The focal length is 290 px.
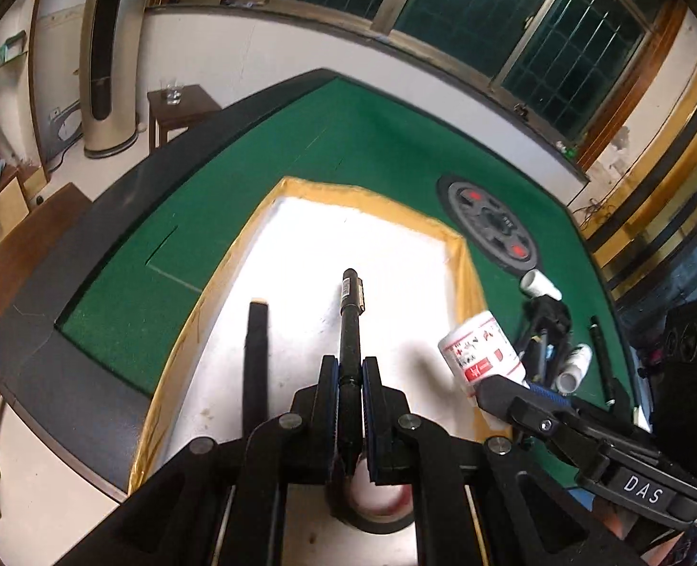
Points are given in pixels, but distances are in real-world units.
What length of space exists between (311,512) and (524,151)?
159.2 centimetres

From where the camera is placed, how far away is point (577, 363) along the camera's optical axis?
0.252 meters

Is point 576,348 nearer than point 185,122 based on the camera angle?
Yes

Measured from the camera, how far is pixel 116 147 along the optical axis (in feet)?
3.649

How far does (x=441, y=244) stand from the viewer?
270 mm

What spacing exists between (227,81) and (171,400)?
5.208 ft

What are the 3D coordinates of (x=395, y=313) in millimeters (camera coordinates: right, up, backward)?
(37, -24, -226)

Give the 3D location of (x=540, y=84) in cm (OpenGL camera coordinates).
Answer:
(99.2, 103.4, -101.3)

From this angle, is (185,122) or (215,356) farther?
(185,122)

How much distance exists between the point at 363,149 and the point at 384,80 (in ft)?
3.337

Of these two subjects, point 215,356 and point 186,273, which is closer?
point 215,356

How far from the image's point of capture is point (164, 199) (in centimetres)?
21.7

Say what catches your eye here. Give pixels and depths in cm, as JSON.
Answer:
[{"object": "green felt counter", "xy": [352, 126], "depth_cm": 43.7}, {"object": "black pen", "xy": [351, 326], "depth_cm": 13.7}, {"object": "yellow-edged white tray", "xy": [304, 231], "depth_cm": 24.4}, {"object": "black stick", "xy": [255, 346], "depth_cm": 16.1}]

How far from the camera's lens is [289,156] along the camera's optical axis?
1.042 feet

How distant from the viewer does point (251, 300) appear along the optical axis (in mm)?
187

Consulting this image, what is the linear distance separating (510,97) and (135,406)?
1.649 m

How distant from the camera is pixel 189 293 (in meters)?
0.180

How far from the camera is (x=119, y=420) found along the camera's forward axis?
0.113m
